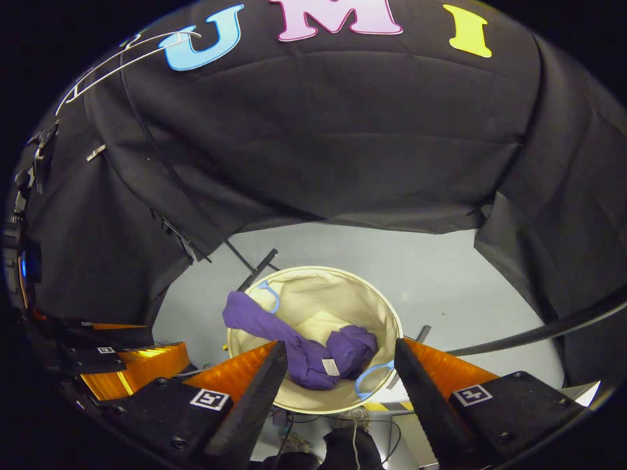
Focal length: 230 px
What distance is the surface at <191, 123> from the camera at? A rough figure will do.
Roughly 63 centimeters.

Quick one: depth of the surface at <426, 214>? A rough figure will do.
Roughly 101 centimeters.

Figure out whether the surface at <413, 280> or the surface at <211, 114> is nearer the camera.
The surface at <211, 114>.

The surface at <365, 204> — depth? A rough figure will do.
Roughly 98 centimeters.

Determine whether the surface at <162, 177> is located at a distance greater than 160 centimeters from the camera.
No.

